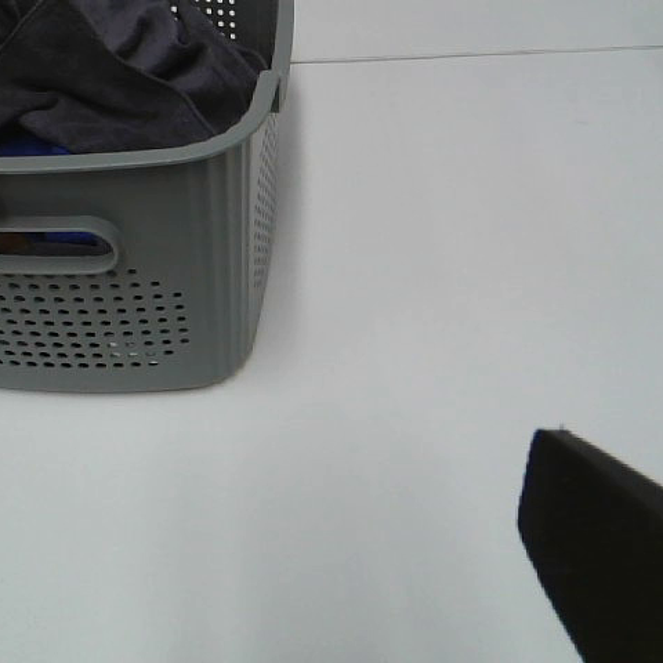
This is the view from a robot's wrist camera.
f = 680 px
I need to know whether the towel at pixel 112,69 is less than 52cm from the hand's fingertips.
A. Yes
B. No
A
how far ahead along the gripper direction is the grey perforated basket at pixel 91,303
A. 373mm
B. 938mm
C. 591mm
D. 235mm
D
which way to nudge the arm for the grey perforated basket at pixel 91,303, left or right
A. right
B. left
B
